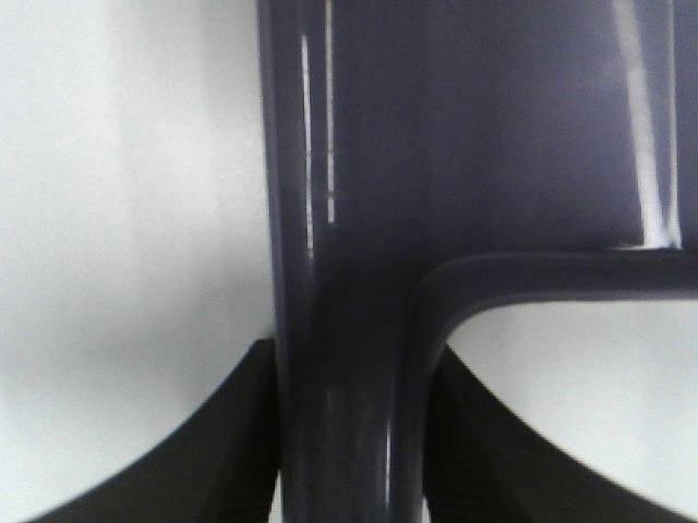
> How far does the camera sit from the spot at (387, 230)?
around 4.7 in
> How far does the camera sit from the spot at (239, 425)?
around 3.3 in
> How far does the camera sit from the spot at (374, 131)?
around 4.5 in
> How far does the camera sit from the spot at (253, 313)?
around 4.8 in
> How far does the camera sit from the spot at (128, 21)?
around 4.1 in
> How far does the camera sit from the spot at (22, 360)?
around 4.8 in
